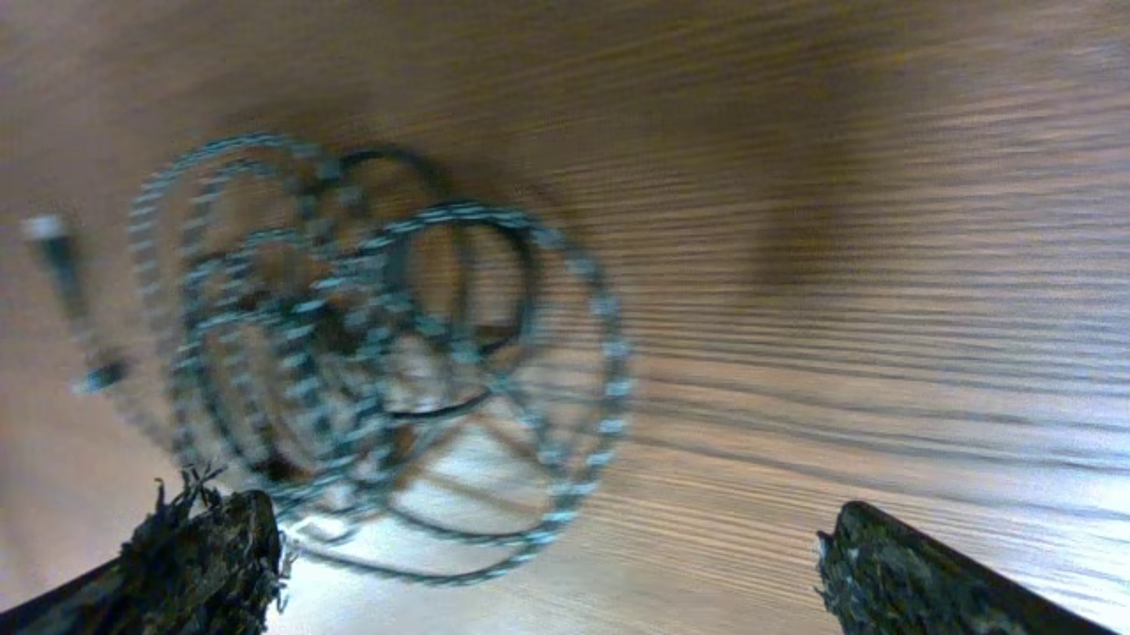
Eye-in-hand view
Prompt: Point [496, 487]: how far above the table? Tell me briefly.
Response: Its height is 0cm.

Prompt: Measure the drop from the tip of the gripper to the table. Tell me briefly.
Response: The drop is 7cm.

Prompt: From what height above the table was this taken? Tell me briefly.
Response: The camera is at 14cm.

